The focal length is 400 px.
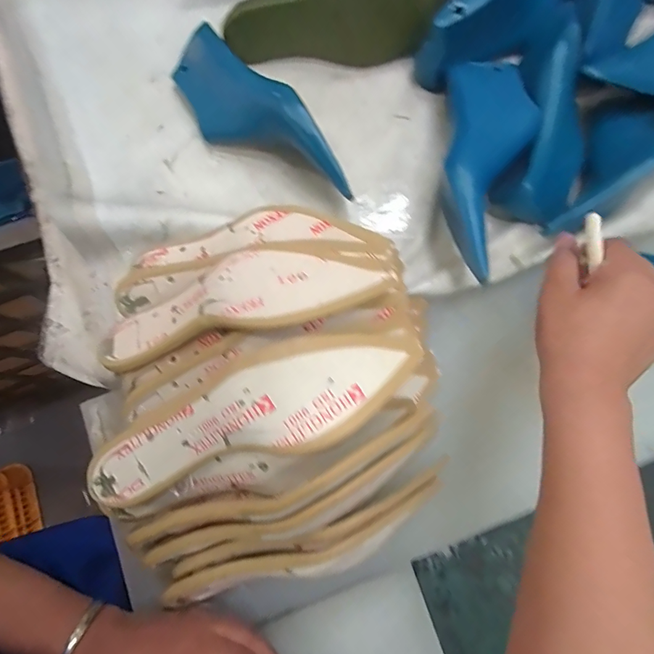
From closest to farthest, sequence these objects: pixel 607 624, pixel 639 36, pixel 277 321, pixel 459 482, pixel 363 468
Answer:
pixel 607 624, pixel 277 321, pixel 363 468, pixel 459 482, pixel 639 36

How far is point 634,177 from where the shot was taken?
1.206 feet

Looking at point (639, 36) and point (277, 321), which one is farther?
point (639, 36)

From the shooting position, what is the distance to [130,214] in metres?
0.384

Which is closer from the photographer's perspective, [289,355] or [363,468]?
[289,355]

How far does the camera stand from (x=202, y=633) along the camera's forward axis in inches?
12.22

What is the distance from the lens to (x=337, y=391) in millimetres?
269

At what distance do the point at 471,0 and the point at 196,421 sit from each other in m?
0.479

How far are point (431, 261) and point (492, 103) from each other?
0.161m

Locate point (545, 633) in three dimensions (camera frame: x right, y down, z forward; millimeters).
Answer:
(114, 159, 207)

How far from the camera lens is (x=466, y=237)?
0.352 metres

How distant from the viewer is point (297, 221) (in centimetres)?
37.0

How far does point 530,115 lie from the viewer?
0.392 m

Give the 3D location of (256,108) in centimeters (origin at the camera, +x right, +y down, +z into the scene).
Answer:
(-7.2, -22.3, 40.7)

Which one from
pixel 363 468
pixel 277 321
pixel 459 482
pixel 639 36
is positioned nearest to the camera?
pixel 277 321

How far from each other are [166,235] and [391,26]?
354 millimetres

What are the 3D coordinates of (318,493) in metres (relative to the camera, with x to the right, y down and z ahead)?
(-0.006, 0.128, 0.305)

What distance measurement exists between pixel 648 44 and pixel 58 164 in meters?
0.657

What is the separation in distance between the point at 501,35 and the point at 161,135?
0.413 m

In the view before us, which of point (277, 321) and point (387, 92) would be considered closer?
point (277, 321)

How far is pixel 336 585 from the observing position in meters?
0.367

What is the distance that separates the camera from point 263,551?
1.039 ft

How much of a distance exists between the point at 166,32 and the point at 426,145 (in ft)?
1.088
